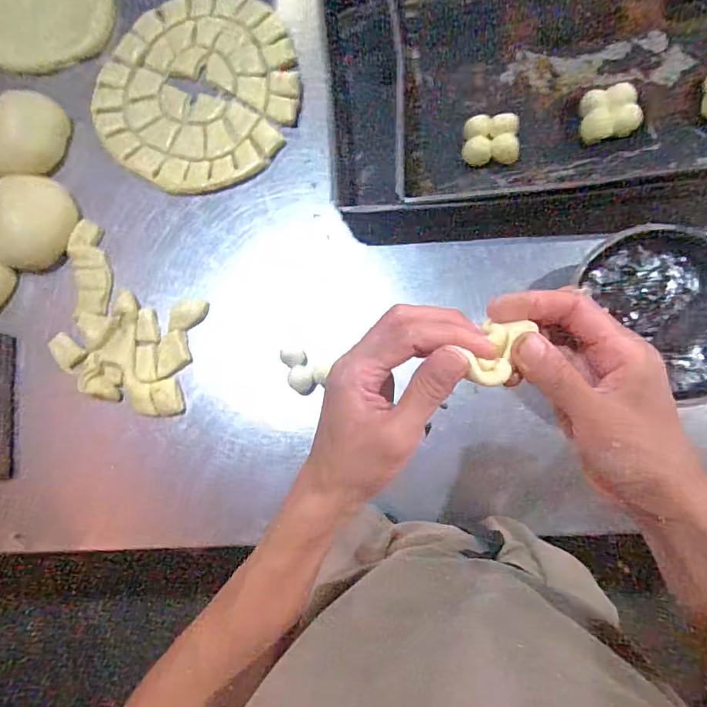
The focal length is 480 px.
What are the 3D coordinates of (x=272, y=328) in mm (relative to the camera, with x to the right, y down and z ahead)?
(-107, -33, 635)

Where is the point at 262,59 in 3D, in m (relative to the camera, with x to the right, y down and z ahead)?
(-0.125, -0.402, 0.672)

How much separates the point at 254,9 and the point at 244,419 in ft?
1.84

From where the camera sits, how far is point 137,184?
663 mm

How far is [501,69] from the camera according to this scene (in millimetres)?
622

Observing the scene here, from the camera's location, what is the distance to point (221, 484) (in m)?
0.59

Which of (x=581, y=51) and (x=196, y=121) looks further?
(x=196, y=121)

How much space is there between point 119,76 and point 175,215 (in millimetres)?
231

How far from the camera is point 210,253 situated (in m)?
0.64

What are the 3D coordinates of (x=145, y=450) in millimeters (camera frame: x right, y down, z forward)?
(-259, 121, 596)

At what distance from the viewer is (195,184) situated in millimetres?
659

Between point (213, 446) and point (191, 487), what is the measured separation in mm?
55

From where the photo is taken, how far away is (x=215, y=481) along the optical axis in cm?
59.0

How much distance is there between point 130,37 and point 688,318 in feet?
2.69

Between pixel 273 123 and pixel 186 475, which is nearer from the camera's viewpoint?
pixel 186 475

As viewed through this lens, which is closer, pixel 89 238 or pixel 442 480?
pixel 442 480

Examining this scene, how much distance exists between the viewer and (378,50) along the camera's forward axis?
1.929ft

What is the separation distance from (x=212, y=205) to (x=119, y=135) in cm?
17.0

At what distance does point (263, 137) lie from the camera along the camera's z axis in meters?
0.66

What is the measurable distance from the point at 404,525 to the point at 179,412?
1.060ft

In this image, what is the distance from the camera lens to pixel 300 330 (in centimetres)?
63.5
